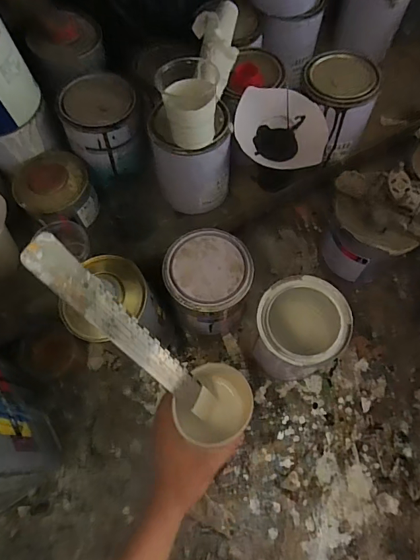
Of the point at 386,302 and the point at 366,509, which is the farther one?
the point at 386,302

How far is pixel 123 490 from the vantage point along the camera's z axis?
513mm

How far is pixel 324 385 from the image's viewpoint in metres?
0.555

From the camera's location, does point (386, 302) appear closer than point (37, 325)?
No

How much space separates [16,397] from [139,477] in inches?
7.34

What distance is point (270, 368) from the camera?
0.561 meters

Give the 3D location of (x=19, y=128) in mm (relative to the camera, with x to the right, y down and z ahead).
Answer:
(-240, -191, 507)

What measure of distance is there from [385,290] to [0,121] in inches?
22.35

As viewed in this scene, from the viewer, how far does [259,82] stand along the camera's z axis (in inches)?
20.74

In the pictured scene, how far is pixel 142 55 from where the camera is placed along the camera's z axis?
1.880 ft

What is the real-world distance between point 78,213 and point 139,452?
331 millimetres

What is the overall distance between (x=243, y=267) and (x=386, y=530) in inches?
14.44

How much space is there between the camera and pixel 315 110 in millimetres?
540

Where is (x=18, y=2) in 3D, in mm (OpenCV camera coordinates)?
(-264, -383, 555)

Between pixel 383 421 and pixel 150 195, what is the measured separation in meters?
0.450

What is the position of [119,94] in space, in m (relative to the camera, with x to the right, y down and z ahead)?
(-0.118, -0.242, 0.524)

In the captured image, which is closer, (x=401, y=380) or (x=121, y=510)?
(x=121, y=510)

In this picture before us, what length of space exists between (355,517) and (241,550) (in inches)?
5.75

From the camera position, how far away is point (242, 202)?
23.12 inches

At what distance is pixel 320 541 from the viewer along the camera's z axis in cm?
48.6

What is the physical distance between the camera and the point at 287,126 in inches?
22.20
